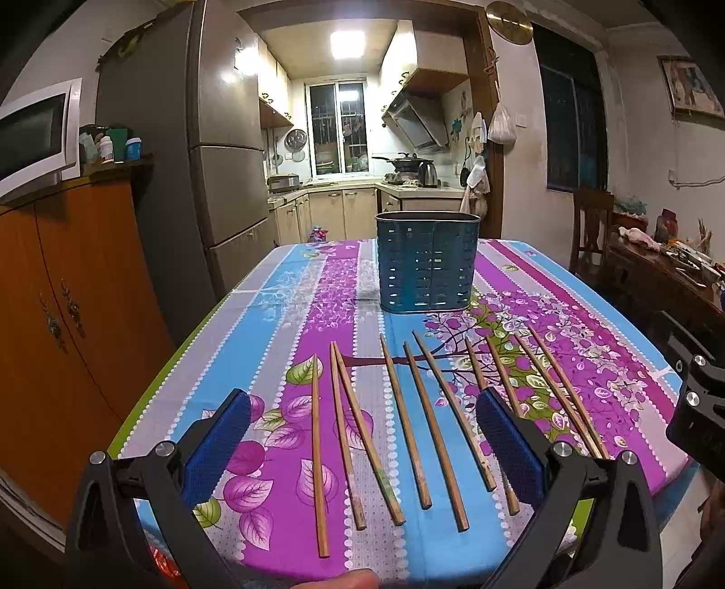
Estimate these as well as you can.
Tell me whether the spot at pixel column 580, row 245 is closer to the camera than the spot at pixel column 388, row 123. Format: JSON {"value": true}
Which one is closer to the lens, the spot at pixel column 255, row 192 or the chopsticks located at column 405, row 420, in this image? Format: JSON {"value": "chopsticks located at column 405, row 420"}
Which sits further from the lens, the blue slotted holder or the spot at pixel column 147, row 436? Format: JSON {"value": "blue slotted holder"}
Could you figure out which of the spot at pixel column 388, row 229 and the spot at pixel column 289, row 154 is farther away? Format: JSON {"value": "spot at pixel column 289, row 154"}
